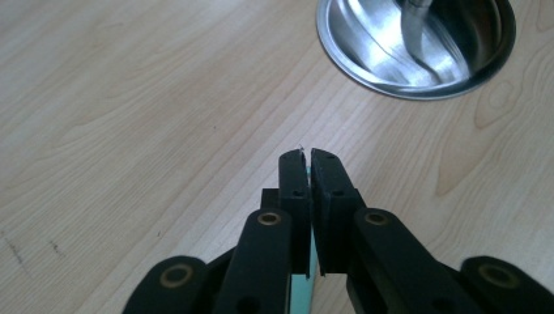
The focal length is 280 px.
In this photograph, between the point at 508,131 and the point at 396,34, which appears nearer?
the point at 508,131

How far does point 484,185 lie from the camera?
0.175 metres

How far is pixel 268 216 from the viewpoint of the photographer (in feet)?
0.243

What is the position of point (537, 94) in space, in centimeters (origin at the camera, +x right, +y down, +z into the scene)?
(17.7, -4.2, 19.1)

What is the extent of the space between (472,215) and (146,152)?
0.711ft

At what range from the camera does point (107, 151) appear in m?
0.206

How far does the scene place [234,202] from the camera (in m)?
0.185

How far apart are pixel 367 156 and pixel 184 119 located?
132 mm

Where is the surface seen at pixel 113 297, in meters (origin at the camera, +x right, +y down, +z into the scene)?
(-0.100, 0.086, 0.172)

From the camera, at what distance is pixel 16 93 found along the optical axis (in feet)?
0.755

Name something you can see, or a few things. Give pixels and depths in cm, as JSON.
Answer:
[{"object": "teal strip", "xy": [302, 291], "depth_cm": 15.9}]

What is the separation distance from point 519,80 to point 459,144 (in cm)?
6.7

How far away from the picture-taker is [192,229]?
7.15 inches

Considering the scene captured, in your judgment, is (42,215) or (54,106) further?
(54,106)

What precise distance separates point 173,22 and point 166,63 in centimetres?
4.1

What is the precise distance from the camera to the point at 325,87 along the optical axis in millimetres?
208

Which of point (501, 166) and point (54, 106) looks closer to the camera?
point (501, 166)

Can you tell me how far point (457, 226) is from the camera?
168 mm
